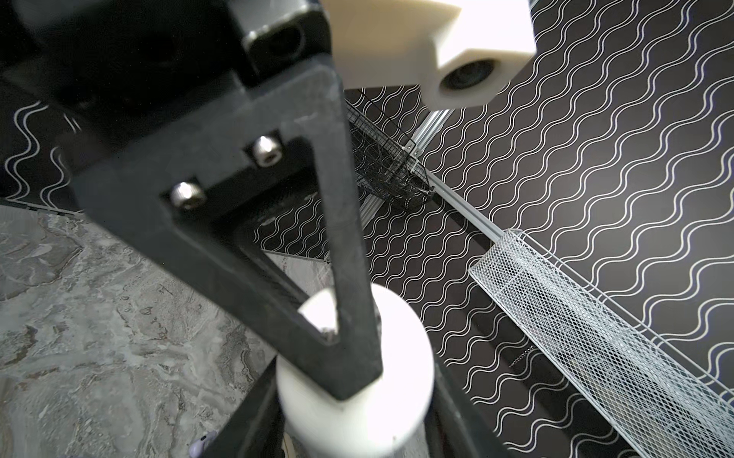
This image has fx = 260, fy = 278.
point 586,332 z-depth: 367 mm
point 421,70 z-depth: 97 mm
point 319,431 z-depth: 70 mm
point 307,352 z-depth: 67 mm
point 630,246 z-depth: 458 mm
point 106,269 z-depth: 391 mm
